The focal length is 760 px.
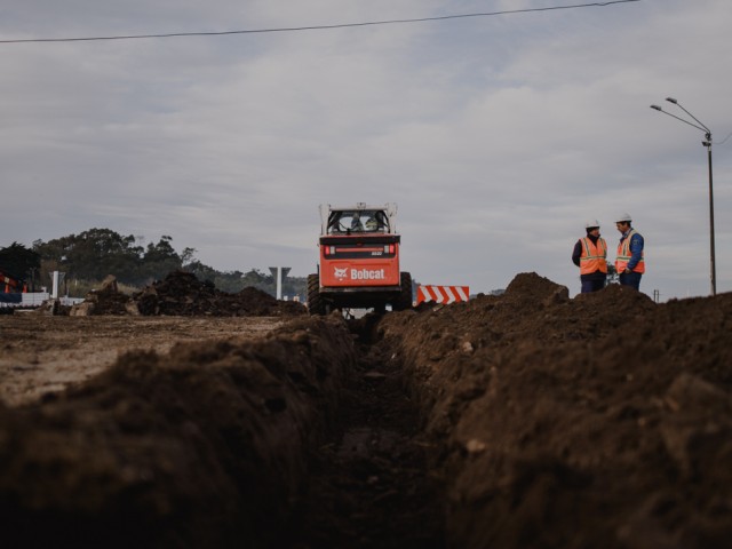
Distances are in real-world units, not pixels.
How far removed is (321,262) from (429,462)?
11830 millimetres

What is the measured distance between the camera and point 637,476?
2953 mm

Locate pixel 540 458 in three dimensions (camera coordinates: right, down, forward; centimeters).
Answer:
(73, 77, 321)

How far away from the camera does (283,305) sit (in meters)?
29.3

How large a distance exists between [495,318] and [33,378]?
6781mm

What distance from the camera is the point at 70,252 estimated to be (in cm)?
6831

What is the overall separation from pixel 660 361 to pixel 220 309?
23858 mm

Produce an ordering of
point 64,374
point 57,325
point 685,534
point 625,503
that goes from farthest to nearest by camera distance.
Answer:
point 57,325 > point 64,374 > point 625,503 > point 685,534

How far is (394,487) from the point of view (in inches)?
212

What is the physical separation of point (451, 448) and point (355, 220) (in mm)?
14053

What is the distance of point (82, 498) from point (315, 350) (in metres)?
5.52

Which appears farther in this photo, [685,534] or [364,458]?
[364,458]

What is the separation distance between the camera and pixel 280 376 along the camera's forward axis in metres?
5.71

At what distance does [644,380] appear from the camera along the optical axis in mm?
3990

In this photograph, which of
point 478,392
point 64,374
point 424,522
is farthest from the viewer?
point 64,374

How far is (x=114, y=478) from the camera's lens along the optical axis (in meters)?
2.48

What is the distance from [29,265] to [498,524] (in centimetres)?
4145

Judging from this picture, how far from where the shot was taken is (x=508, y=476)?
3383 mm

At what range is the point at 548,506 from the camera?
2.97m

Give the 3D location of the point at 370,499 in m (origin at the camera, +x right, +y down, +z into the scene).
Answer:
(0.03, 1.51, 5.13)

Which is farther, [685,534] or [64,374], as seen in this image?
[64,374]

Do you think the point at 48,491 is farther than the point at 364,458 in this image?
No

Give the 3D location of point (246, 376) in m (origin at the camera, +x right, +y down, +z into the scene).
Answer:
(-0.77, 0.66, 4.90)
